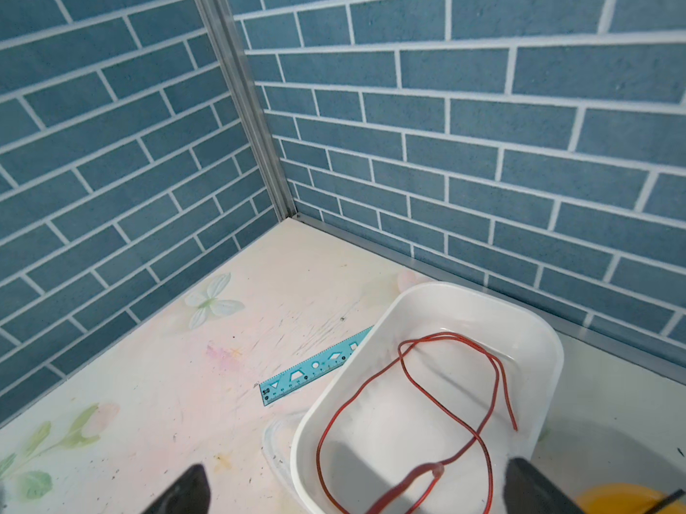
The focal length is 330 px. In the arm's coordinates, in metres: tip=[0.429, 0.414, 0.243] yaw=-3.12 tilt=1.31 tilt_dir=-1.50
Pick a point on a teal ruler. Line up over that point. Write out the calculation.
Teal ruler: pixel (312, 370)
Going straight down, the gripper lands: below the picture
Error right in the picture ≈ -0.086 m
Error up in the picture ≈ 0.200 m
Picture right, in the arm's axes = (cos(yaw), sin(yaw)) = (cos(-3.12), sin(-3.12)) = (-1.000, -0.022)
Picture up, in the arm's axes = (-sin(yaw), cos(yaw)) = (0.022, -1.000)
Move = error right × picture right + error up × picture up = -0.086 × (-1.000, -0.022) + 0.200 × (0.022, -1.000) = (0.090, -0.198) m
New position = tip + move = (0.429, 0.414) + (0.090, -0.198) = (0.519, 0.216) m
Distance to move = √(0.090² + (-0.198)²) = 0.217 m
Lined up to begin with (within 0.02 m)? 0.217 ≥ 0.02, so no
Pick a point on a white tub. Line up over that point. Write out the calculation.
White tub: pixel (554, 359)
Going straight down, the gripper lands: below the picture
Error right in the picture ≈ 0.153 m
Error up in the picture ≈ 0.139 m
Picture right, in the arm's axes = (cos(yaw), sin(yaw)) = (cos(-3.12), sin(-3.12)) = (-1.000, -0.022)
Picture up, in the arm's axes = (-sin(yaw), cos(yaw)) = (0.022, -1.000)
Move = error right × picture right + error up × picture up = 0.153 × (-1.000, -0.022) + 0.139 × (0.022, -1.000) = (-0.150, -0.142) m
New position = tip + move = (0.429, 0.414) + (-0.150, -0.142) = (0.279, 0.272) m
Distance to move = √((-0.150)² + (-0.142)²) = 0.207 m
Lined up to begin with (within 0.02 m)? 0.207 ≥ 0.02, so no
